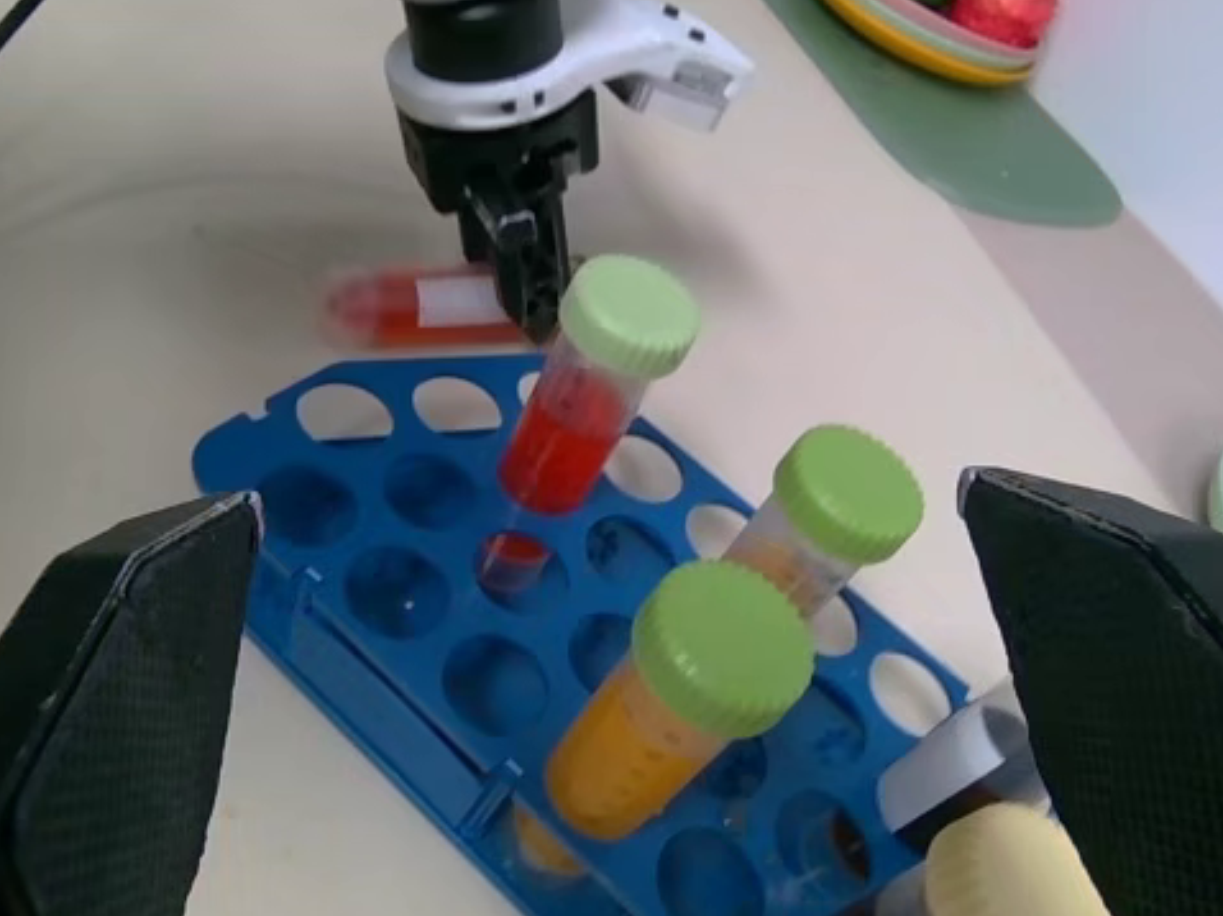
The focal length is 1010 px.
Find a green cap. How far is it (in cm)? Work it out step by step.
Position in the image: (722, 643)
Opposite edges: (660, 586), (785, 711)
Size in the image = √((785 - 660)² + (711 - 586)²) = 177 px
True size ≈ 3.3 cm
Distance = focal length × true size / size in the image = 1010 × 3.3 / 177 = 18.8 cm
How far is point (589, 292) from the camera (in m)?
0.249
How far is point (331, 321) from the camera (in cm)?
37.4
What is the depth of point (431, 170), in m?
0.328
